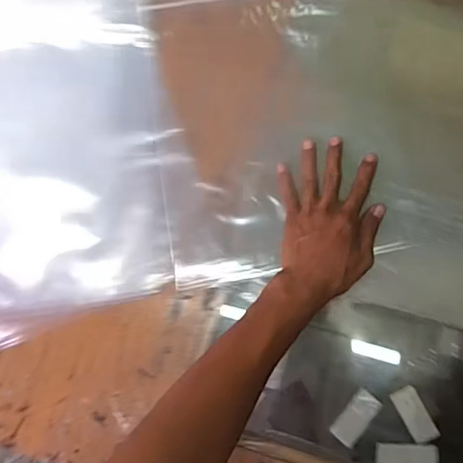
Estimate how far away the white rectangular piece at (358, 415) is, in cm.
54.7
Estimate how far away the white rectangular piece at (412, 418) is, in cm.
54.6
